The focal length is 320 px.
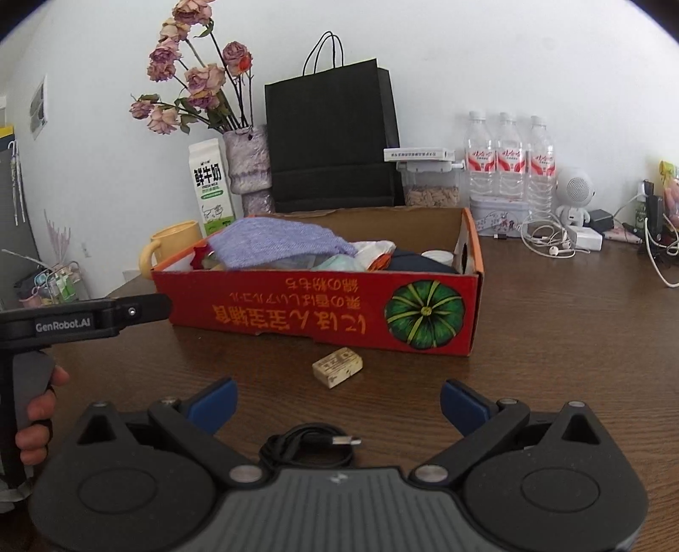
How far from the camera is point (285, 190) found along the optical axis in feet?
2.03

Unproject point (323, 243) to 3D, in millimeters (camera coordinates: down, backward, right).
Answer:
(-64, -318, -17)

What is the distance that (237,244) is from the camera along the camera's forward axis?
11.04 inches

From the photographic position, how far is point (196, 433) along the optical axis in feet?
0.23

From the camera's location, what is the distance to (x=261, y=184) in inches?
24.80

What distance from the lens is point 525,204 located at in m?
0.45

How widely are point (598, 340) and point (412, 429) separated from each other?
0.20m

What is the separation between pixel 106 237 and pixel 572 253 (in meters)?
1.62

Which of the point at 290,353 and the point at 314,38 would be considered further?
the point at 314,38

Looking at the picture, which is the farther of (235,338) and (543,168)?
(543,168)

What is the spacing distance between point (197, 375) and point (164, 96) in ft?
3.08

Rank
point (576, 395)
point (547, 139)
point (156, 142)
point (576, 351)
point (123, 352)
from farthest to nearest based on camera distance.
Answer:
point (156, 142) > point (547, 139) > point (123, 352) > point (576, 351) > point (576, 395)

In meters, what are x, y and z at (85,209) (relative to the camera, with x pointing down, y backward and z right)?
(-0.469, -1.107, -1.235)

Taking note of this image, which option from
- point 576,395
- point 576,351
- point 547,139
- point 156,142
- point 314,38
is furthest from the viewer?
point 156,142

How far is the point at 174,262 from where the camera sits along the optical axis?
33.4 cm

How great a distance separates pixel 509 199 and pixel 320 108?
1.260ft

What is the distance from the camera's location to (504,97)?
458 millimetres

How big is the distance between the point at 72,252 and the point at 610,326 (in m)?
2.17

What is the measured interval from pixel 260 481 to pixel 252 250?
24.5cm

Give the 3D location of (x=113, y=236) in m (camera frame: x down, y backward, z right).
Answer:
(-0.309, -1.100, -0.999)

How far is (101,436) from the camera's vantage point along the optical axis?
2.57 inches

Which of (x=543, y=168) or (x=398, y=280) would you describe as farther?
(x=543, y=168)

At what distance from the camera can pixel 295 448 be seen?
6.37 inches
